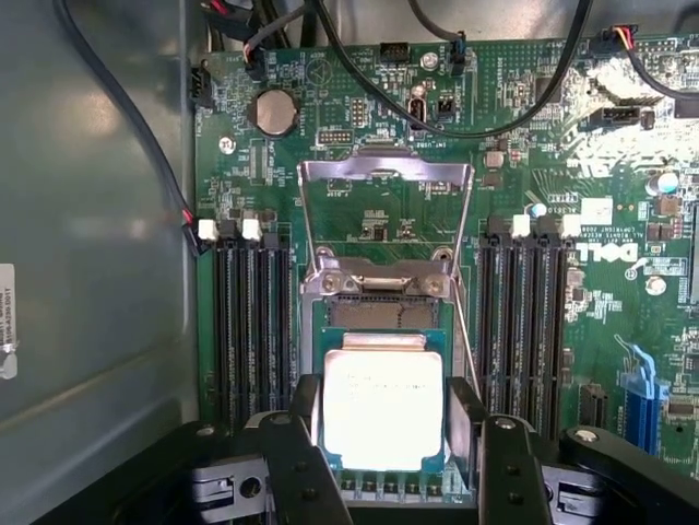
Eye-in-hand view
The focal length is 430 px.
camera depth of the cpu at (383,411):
5.5 inches.
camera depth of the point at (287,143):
8.0 inches.
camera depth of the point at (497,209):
7.7 inches.
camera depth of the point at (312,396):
5.1 inches.
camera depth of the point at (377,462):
5.6 inches.
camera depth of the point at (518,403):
7.7 inches.
